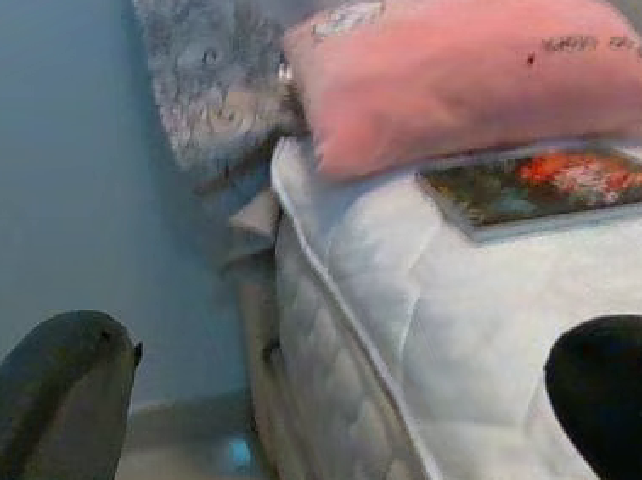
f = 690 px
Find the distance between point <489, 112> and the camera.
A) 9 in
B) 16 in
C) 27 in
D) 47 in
C)
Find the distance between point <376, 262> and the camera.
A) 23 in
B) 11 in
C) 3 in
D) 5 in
A)
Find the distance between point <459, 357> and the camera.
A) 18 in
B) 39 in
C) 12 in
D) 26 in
A)
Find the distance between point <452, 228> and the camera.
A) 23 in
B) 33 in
A)
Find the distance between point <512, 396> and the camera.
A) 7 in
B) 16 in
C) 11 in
B)
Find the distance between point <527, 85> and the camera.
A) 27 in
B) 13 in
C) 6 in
A)
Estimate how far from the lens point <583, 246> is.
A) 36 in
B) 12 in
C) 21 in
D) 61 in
C)
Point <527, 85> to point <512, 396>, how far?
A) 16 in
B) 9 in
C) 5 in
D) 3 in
A)
